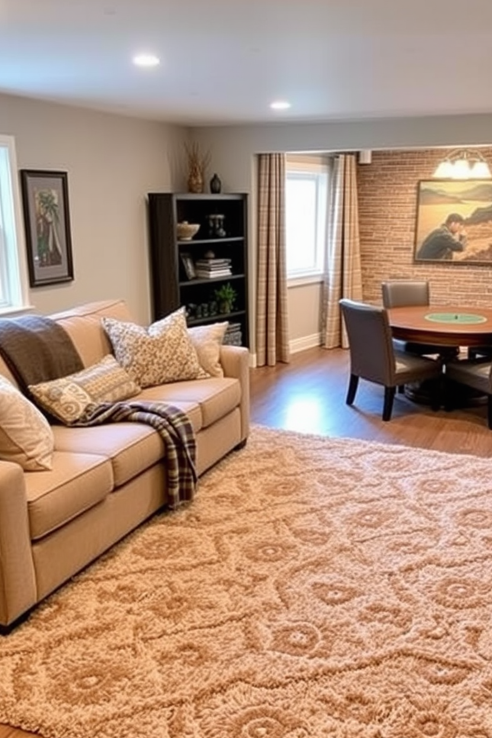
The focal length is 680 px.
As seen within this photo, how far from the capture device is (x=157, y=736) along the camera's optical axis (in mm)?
1977

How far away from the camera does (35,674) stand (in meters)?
2.25

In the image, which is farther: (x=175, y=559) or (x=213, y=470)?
(x=213, y=470)

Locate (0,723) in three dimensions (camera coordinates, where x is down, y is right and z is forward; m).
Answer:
(1.08, -0.75, 2.07)

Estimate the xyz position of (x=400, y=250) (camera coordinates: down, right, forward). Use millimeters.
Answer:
(-1364, 1783, 7904)

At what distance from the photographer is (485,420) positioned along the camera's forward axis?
5.05 metres

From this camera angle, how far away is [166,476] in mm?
3408

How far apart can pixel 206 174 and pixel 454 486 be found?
421 cm

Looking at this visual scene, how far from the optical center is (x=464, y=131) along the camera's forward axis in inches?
219

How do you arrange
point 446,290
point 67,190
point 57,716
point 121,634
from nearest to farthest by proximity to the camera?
point 57,716 < point 121,634 < point 67,190 < point 446,290

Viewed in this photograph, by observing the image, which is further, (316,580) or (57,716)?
(316,580)

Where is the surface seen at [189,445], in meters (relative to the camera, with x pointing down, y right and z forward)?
(0.38, -0.28, 3.41)

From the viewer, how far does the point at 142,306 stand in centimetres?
607

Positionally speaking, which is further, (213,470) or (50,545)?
(213,470)

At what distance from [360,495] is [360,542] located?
1.80 feet

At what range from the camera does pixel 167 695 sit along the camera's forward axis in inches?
84.6

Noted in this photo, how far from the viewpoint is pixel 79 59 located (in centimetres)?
341

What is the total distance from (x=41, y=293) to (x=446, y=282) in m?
4.72

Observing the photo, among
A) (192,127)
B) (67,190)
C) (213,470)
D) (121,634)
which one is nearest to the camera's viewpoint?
(121,634)

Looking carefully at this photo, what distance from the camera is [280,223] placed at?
6.71m

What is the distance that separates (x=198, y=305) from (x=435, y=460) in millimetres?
3010

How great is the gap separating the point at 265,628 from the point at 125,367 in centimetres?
193

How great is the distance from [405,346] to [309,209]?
103 inches
